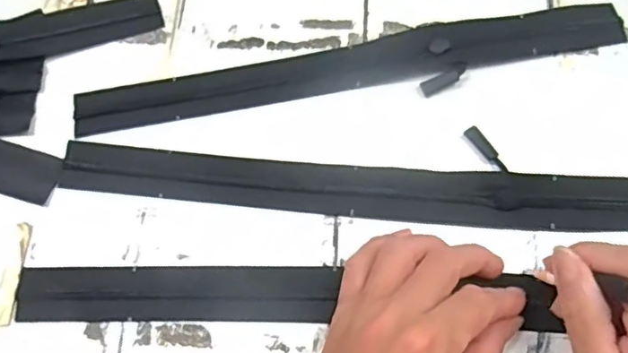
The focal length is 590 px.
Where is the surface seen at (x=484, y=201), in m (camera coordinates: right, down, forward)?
(0.099, 0.014, 0.340)

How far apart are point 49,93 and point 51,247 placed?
10.0 centimetres

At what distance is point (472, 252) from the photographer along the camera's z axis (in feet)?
1.006

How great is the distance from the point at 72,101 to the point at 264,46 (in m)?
0.127

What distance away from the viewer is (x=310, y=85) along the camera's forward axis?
376mm

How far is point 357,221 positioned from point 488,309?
9.3 cm

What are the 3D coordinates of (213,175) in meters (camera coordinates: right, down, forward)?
(-0.061, -0.001, 0.363)

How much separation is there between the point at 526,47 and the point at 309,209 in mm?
172

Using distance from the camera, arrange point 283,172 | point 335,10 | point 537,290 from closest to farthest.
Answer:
point 537,290
point 283,172
point 335,10

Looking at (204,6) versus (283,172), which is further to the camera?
(204,6)

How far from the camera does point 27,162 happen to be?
36.4cm

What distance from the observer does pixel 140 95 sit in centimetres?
37.9

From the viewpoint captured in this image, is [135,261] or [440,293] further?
[135,261]

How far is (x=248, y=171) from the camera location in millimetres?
361

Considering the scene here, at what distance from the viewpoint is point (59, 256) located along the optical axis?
0.349m

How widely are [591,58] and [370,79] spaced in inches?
5.62

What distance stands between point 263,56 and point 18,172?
0.543ft

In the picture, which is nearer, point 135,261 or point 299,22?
point 135,261

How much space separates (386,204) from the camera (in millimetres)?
347

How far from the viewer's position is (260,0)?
0.399 m

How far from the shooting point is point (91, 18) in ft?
1.307

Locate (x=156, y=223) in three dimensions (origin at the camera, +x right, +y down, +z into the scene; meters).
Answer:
(-0.092, 0.028, 0.350)

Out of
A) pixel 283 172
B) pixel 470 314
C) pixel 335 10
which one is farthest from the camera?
pixel 335 10
